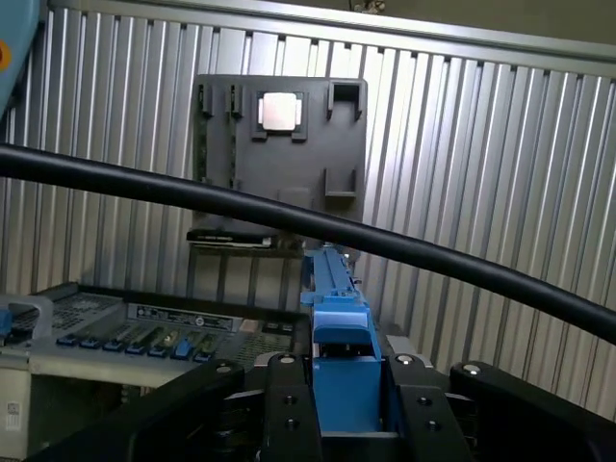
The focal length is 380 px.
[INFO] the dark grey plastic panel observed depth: 447 millimeters
